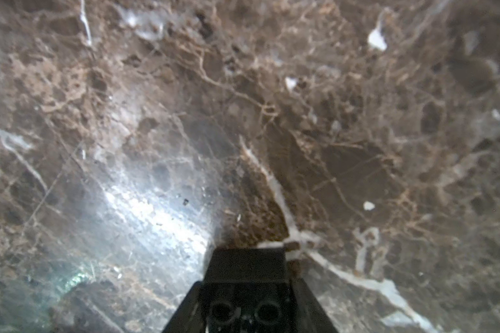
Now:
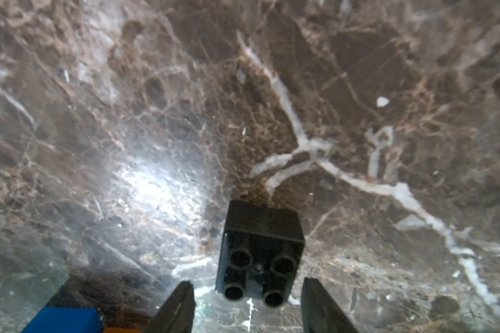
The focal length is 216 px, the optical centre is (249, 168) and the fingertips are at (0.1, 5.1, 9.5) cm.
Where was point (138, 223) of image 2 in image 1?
[129, 289]
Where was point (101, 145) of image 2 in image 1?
[104, 215]
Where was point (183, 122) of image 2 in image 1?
[184, 204]
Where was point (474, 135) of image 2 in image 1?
[456, 244]
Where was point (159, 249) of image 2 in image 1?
[145, 317]
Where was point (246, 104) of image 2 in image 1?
[243, 195]
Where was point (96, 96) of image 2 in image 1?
[107, 173]
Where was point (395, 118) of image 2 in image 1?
[380, 221]
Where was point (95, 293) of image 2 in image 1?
out of view
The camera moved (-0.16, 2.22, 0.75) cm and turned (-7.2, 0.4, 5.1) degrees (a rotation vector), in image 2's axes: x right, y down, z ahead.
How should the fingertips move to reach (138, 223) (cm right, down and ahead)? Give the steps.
Match in image 1: (129, 289)
Lens distortion: small
Without the rotation = (129, 289) rotated by (7.2, -0.4, -5.1) degrees = (144, 265)
Disparity in y = 265 - 223 = 42 px
Pixels from centre = 265 - 168 = 97 px
Depth = (focal length · move down - pixels from centre · move ahead) / disparity = (216 · 2.22 - 97 · 0.75) / 42 = (479.52 - 72.75) / 42 = 406.77 / 42 = 9.7 cm
Right of the camera ≈ -5.0 cm
Down from the camera ≈ 2.3 cm
Offset = (right, down, depth) - fingertips = (-5.0, 2.3, 9.7) - (0.1, 5.1, 9.5) = (-5.1, -2.8, 0.2) cm
If I closed now, would that point be between the fingertips? no
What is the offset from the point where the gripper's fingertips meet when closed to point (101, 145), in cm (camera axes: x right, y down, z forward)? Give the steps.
Match in image 1: (104, 215)
Lens distortion: small, but non-square pixels can throw off triangulation
Depth ≈ 9.1 cm
Right of the camera = (x - centre x) · depth / focal length = (101 - 249) · 9.1 / 216 = -6.2 cm
Down from the camera = (y - centre y) · depth / focal length = (145 - 168) · 9.1 / 216 = -1.0 cm
Offset = (right, down, depth) - fingertips = (-6.2, -1.0, 9.1) - (0.1, 5.1, 9.5) = (-6.3, -6.1, -0.4) cm
If I closed now, would that point be between the fingertips? no
